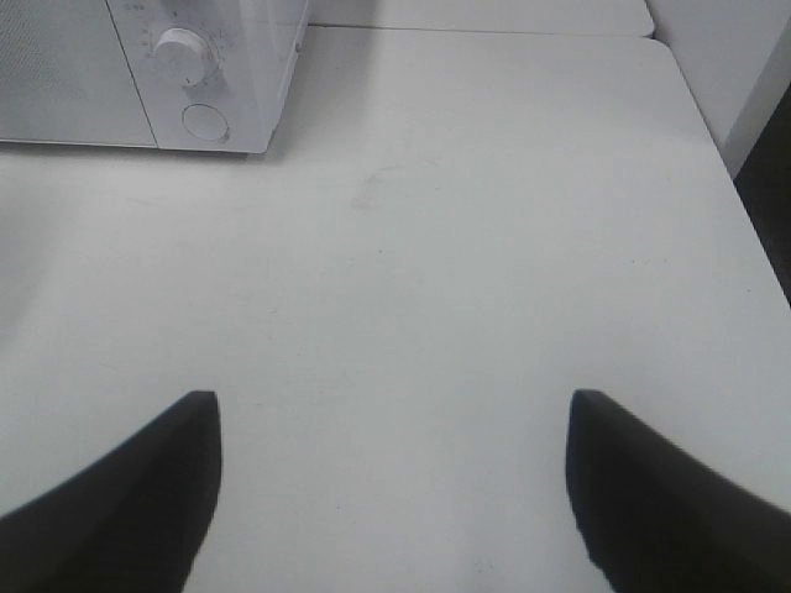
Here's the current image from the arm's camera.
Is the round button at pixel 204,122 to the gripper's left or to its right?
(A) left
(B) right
(A) left
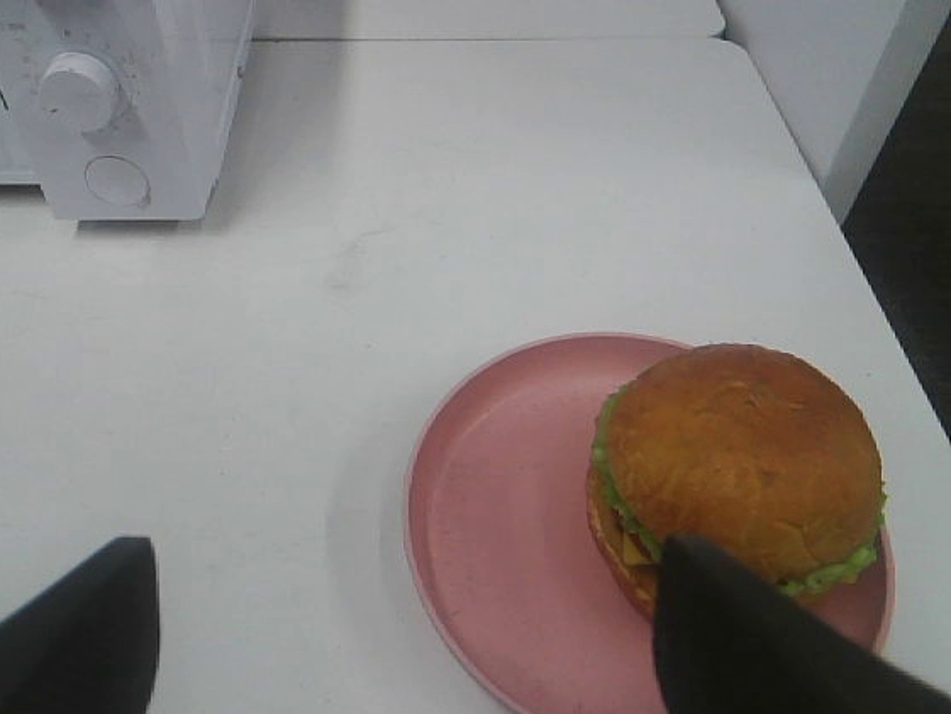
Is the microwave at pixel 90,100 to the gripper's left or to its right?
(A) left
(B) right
(A) left
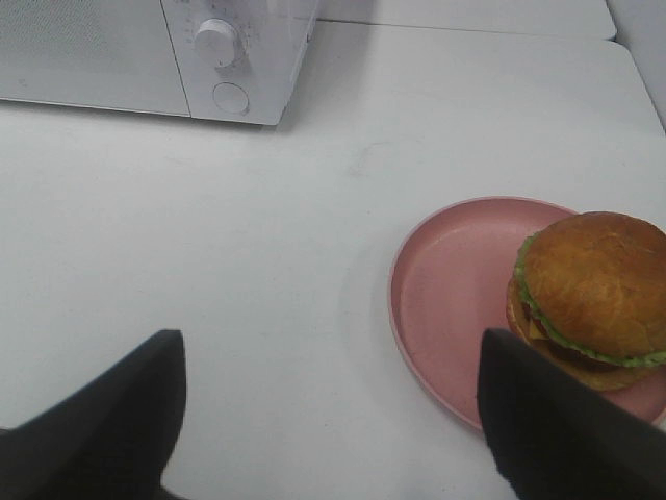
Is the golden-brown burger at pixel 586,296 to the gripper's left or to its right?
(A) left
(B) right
(B) right
